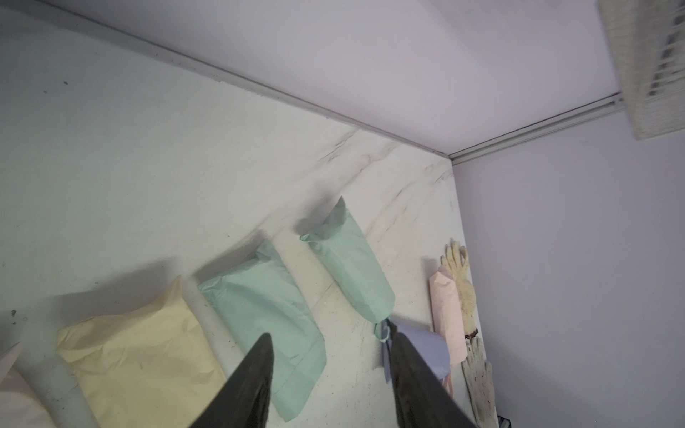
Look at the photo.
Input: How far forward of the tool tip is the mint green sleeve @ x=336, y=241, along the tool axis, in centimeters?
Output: 20.6
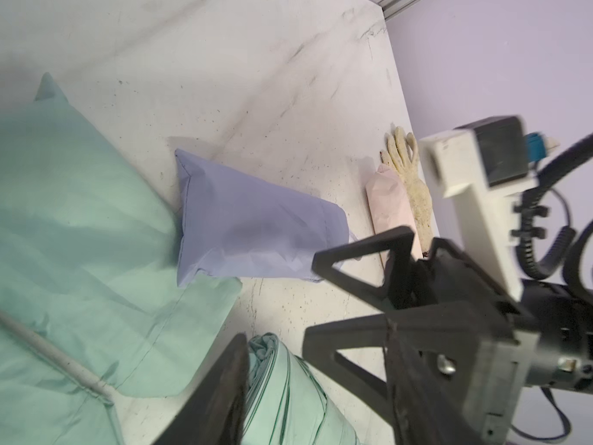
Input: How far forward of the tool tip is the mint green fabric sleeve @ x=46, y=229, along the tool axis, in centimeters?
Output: 6.7
